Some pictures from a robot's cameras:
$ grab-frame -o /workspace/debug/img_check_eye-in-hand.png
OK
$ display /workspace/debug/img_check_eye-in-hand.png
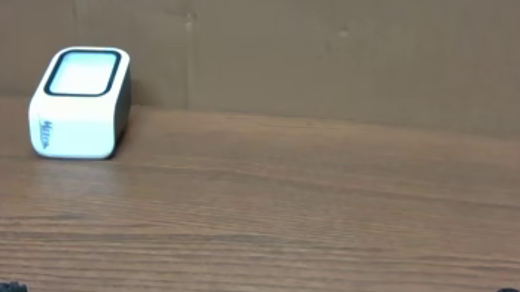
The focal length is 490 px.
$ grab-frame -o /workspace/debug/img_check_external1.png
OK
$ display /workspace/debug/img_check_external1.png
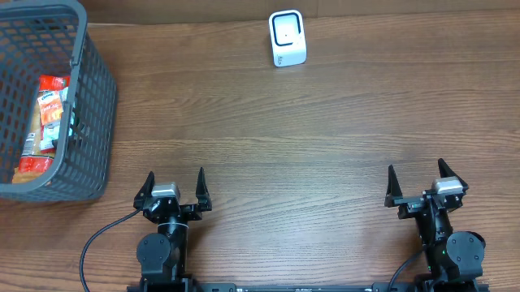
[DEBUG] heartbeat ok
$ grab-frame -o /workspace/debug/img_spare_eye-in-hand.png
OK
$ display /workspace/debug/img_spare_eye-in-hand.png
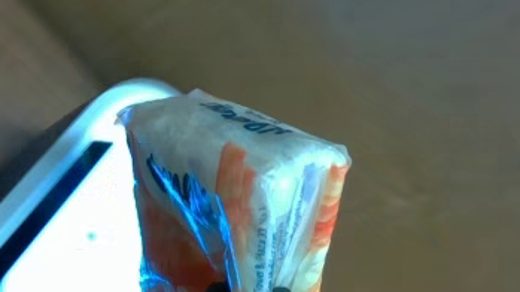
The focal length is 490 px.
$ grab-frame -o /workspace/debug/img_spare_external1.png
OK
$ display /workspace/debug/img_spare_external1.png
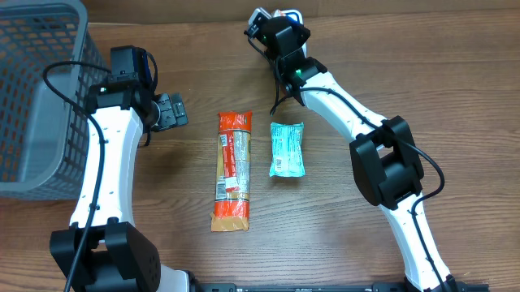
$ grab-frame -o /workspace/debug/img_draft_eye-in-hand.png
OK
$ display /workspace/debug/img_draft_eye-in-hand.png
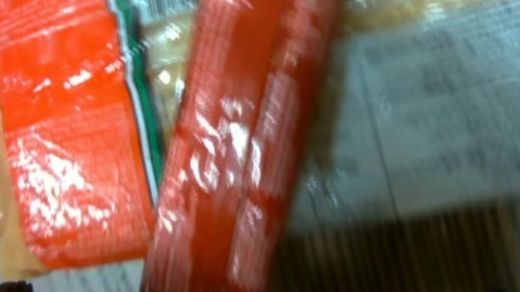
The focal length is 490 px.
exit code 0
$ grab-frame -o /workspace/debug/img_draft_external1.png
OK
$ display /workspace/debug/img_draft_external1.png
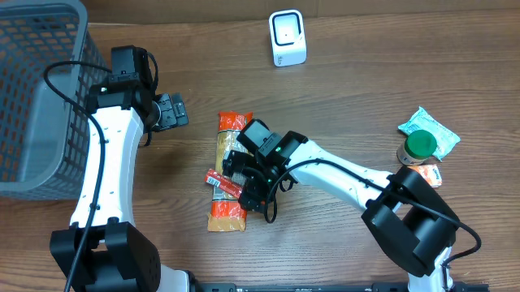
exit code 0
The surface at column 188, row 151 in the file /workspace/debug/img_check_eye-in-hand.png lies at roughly 54 cm from the camera.
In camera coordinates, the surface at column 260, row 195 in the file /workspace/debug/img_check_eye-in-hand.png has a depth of 47 cm.
